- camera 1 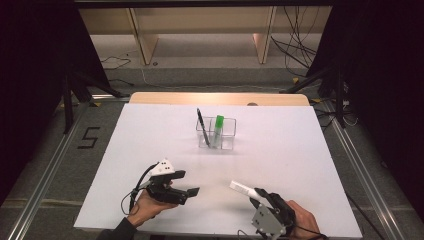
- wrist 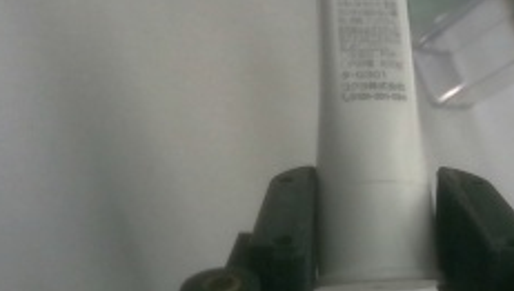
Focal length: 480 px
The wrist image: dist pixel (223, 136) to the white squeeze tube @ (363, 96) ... 10.8 centimeters
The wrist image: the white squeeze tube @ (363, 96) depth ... 8.4 centimeters
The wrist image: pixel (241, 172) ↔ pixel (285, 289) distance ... 11.9 centimeters
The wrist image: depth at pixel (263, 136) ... 19.9 centimeters
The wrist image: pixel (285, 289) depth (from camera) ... 6.7 centimeters
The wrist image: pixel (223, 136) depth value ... 18.7 centimeters
